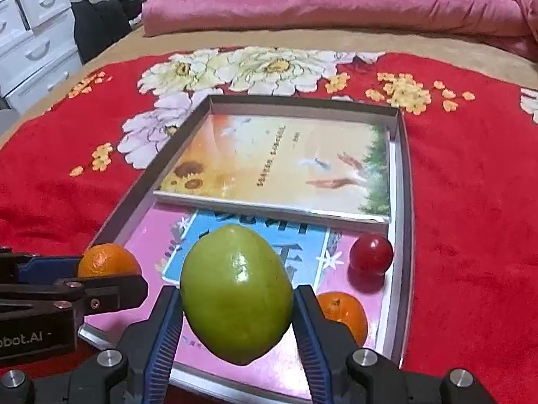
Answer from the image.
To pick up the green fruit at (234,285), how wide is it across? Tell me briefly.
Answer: Just about 3.7 centimeters.
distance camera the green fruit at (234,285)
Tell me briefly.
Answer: It's 10.1 centimeters away.
